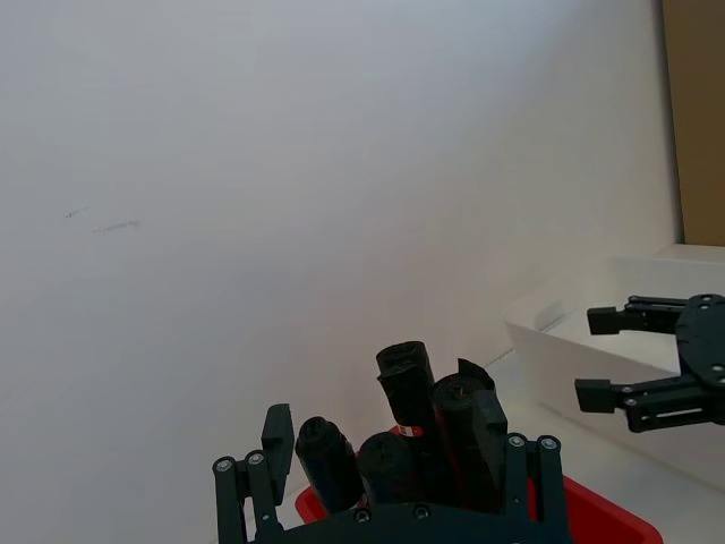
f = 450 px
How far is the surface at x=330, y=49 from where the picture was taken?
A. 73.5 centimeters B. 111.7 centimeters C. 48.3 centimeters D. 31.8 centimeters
C.
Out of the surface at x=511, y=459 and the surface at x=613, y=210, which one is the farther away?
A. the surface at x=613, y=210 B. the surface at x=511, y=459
A.
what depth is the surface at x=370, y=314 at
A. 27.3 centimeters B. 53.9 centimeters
B.
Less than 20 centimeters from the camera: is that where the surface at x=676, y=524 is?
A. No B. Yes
A.
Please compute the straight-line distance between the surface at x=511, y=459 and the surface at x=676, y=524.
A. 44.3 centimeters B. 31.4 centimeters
B.
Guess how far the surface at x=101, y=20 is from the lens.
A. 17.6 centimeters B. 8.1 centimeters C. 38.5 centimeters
C.
